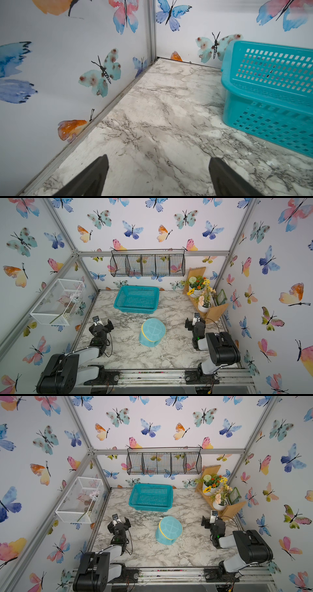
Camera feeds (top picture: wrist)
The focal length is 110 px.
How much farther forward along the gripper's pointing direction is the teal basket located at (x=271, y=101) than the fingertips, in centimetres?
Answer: 6.4
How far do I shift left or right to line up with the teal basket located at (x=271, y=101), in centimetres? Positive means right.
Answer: 14.8
